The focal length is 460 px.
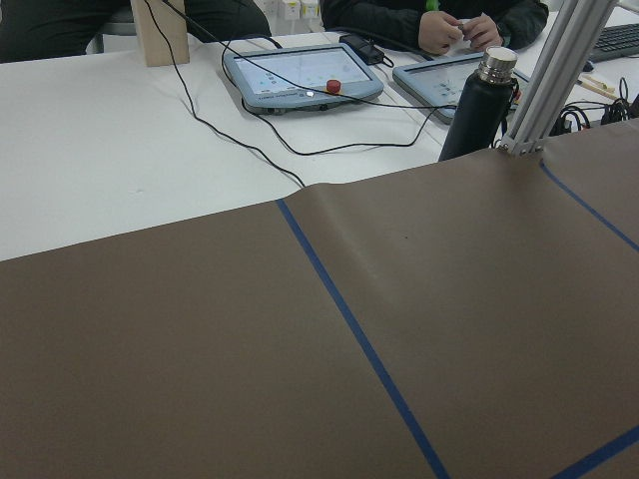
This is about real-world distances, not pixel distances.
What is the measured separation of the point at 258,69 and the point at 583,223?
0.692 meters

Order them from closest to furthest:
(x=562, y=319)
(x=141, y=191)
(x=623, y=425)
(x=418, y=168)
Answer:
(x=623, y=425) < (x=562, y=319) < (x=418, y=168) < (x=141, y=191)

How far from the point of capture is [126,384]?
0.399 metres

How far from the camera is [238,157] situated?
2.657 feet

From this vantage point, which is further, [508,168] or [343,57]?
[343,57]

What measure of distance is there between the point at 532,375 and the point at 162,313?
0.363 metres

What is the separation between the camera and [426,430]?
15.66 inches

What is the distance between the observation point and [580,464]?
390 millimetres

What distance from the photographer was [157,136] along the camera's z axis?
0.828 metres

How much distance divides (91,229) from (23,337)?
0.878 ft

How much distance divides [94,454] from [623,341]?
512mm

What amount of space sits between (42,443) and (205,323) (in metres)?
0.159

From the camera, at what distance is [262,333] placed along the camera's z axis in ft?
1.468

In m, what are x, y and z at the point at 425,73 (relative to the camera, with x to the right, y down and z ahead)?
(0.238, -0.379, 1.042)

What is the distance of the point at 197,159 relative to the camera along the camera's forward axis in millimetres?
794

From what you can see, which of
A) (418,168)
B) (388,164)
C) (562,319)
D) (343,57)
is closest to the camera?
(562,319)

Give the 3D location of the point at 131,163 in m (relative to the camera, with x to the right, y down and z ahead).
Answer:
(-0.313, -0.131, 0.770)

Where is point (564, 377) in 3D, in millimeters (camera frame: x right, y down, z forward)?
(236, 131, 448)

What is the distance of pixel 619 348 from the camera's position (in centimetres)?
47.7

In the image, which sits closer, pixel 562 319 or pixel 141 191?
pixel 562 319

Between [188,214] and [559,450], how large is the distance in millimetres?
552

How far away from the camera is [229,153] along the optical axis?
2.671ft
